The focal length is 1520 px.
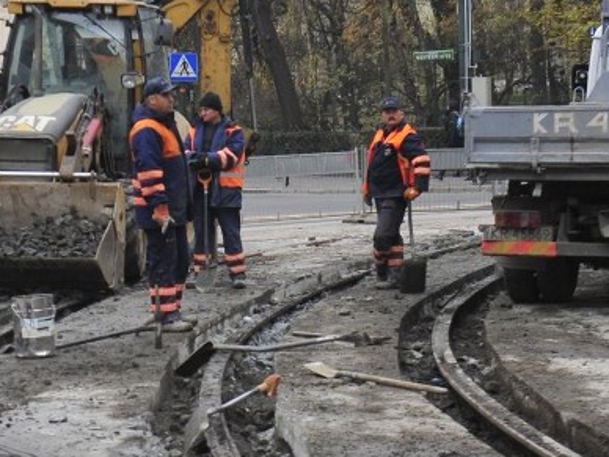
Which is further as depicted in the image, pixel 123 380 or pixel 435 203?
pixel 435 203

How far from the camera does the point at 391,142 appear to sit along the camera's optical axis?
1414cm

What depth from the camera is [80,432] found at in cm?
823

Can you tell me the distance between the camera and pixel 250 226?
24113mm

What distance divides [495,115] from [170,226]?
9.22 ft

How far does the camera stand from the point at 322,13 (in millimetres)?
46613

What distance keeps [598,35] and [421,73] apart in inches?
1185

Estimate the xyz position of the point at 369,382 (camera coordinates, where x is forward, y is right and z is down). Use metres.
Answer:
(9.61, 0.41, 0.97)

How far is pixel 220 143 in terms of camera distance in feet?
47.1

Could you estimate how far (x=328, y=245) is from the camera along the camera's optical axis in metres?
19.7

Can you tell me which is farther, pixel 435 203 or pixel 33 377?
pixel 435 203

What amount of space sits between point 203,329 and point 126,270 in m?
3.20

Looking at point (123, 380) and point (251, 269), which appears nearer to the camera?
point (123, 380)

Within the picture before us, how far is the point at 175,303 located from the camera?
11.6 meters

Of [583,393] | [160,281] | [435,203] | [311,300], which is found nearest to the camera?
[583,393]

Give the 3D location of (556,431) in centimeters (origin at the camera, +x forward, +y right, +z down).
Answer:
(827, 137, 110)

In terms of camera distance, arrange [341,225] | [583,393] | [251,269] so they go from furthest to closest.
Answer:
[341,225] > [251,269] > [583,393]

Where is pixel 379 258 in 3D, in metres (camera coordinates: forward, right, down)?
(14.50, 0.71, 0.28)

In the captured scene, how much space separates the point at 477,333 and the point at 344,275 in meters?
3.72

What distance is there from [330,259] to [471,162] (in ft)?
18.1

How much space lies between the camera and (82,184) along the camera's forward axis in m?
13.8

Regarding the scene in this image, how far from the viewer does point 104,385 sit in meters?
9.65

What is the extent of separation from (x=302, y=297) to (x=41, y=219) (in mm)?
2493
